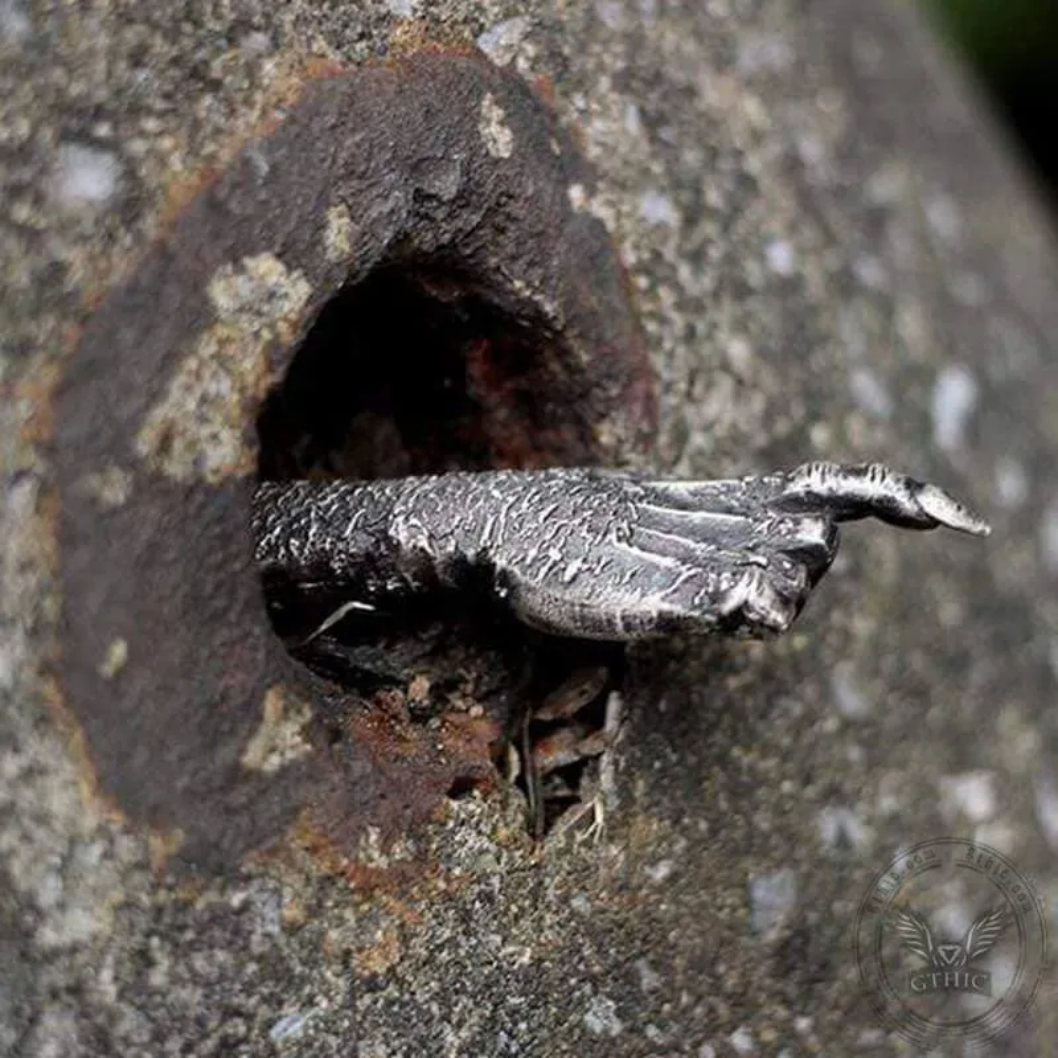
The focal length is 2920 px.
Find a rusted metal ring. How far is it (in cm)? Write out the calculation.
Position in the image: (213, 377)
Edges: (101, 787), (491, 66)
Size in the image = √((491 - 101)² + (787 - 66)²) = 820 px
Real size ≈ 5.0 cm
Distance = focal length × real size / size in the image = 2920 × 5.0 / 820 = 17.8 cm
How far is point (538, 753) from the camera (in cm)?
19.3
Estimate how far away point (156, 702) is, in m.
0.174
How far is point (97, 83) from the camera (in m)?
0.174
